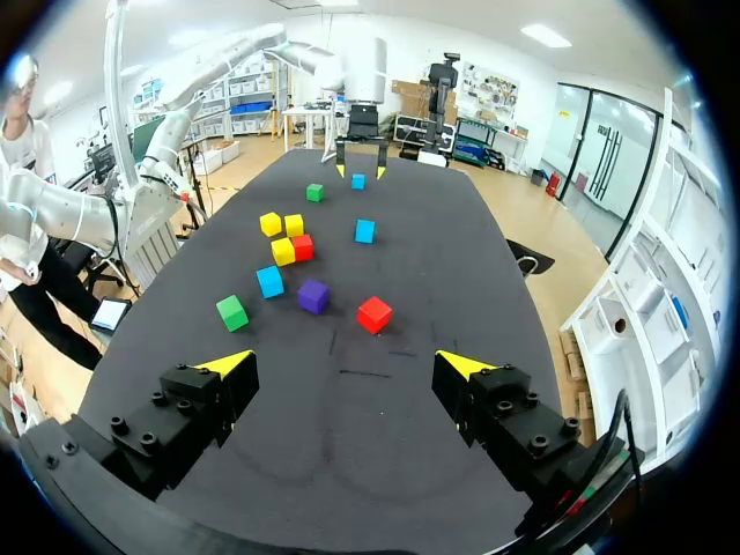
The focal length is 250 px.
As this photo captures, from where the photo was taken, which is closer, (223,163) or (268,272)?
(268,272)

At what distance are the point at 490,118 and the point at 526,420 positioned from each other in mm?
4890

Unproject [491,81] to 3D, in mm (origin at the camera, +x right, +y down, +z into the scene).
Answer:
(2425, -3331, 2834)

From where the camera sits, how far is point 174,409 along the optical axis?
0.053m

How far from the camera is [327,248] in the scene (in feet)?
1.370

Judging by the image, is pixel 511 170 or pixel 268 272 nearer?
pixel 268 272

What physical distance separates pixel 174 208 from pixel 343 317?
686mm

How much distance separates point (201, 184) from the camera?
7.887ft

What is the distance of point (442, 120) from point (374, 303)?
2.662 m

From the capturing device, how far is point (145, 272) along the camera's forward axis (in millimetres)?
556

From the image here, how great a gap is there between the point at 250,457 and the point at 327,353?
153 mm

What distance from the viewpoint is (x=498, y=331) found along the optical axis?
11.93 inches

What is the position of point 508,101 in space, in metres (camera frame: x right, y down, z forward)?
(2.773, -3.050, 2.971)

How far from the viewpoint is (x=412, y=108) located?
3.199m

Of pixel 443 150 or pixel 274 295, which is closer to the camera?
pixel 274 295

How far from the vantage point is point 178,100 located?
0.504 meters

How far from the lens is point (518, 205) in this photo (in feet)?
8.269

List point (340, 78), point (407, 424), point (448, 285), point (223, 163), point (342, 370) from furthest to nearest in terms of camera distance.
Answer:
point (223, 163), point (340, 78), point (448, 285), point (342, 370), point (407, 424)

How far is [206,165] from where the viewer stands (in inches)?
100.88

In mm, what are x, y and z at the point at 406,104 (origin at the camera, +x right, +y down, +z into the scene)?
(823, -2638, 3204)

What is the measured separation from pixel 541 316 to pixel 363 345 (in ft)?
5.290

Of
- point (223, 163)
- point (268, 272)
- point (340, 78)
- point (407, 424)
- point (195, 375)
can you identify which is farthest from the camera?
point (223, 163)

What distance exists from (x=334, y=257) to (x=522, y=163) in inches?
193.60
